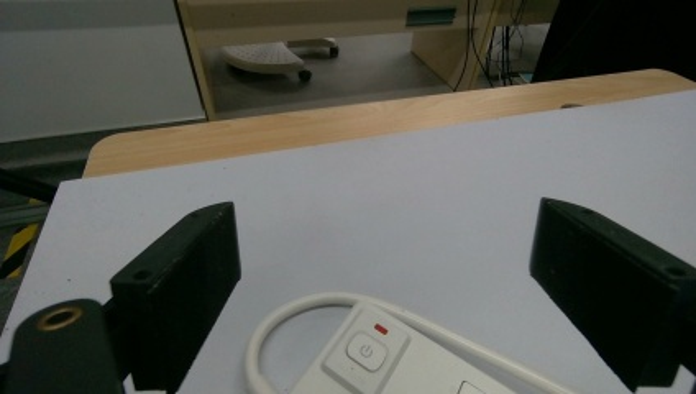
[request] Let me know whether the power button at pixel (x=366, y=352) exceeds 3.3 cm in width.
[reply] no
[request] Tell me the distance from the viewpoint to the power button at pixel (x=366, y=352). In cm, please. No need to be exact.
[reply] about 17 cm
